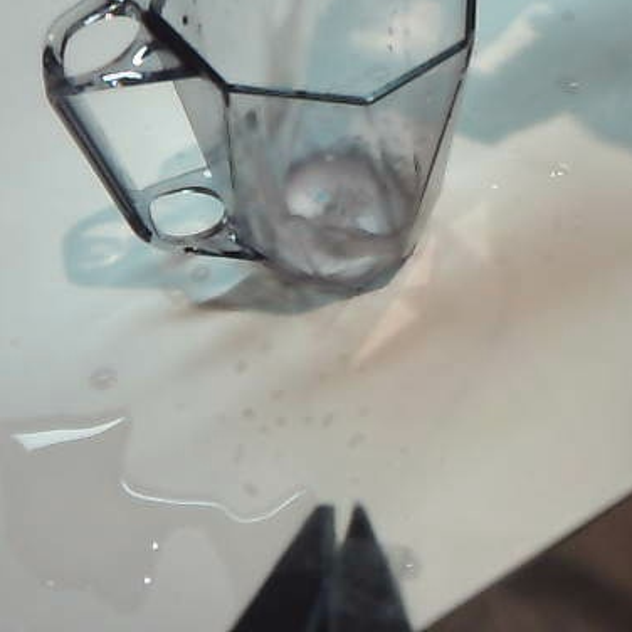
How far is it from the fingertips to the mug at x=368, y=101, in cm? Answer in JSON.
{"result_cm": 9.9}

